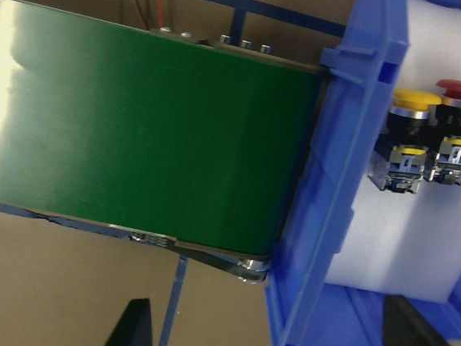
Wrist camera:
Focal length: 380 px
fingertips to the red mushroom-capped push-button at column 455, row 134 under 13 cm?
no
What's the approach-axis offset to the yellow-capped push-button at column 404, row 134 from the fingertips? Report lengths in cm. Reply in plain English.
The yellow-capped push-button at column 404, row 134 lies ahead of the gripper tips, along the gripper axis, by 14.5 cm.
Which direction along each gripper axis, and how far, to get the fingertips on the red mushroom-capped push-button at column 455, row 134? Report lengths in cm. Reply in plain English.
In the end effector's own frame, reaching the red mushroom-capped push-button at column 455, row 134 takes a move of 16.0 cm right, 7.1 cm up and 14.3 cm forward.
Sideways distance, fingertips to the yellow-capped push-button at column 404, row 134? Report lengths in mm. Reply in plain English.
To line the gripper up with the yellow-capped push-button at column 404, row 134, it needs to move 121 mm right.
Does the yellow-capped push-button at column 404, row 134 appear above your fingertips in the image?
Yes.
